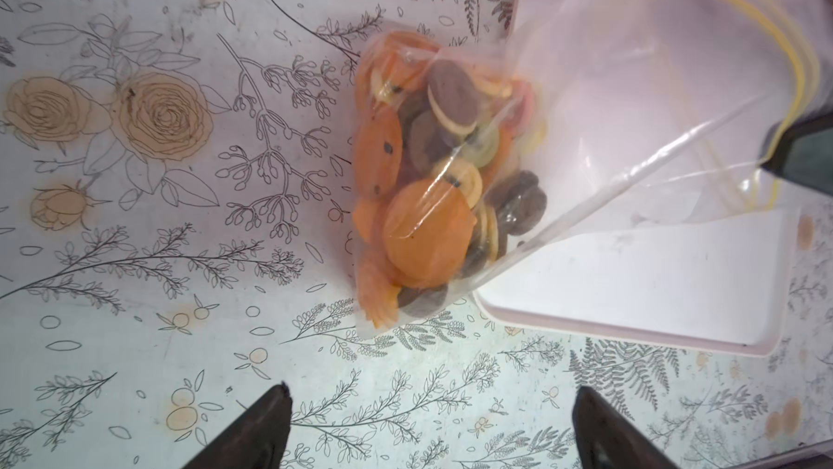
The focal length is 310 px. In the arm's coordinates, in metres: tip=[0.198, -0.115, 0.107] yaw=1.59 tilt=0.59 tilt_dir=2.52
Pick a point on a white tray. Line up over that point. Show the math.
White tray: pixel (651, 289)
Spot straight below the gripper: (383, 322)
Gap right in the image ~ 0.233 m
Gap up in the image ~ -0.006 m (measured in the arm's xy plane; from this camera angle, the point appears above the landing spot)
Image right, in the arm's axes = (cos(yaw), sin(yaw)) = (cos(1.59), sin(1.59)) = (-0.019, 1.000)
Image up, in the arm's axes = (-sin(yaw), cos(yaw)) = (-1.000, -0.019)
Move = gap right * image right + gap up * image up = 0.233 * (-0.019, 1.000) + (-0.006) * (-1.000, -0.019) = (0.002, 0.233) m
Target = tip + move = (0.198, -0.115) + (0.002, 0.233) = (0.200, 0.118) m
Distance to move = sqrt(0.002**2 + 0.233**2) = 0.233 m
Lined up already (within 0.02 m)? 0.233 >= 0.02, so no
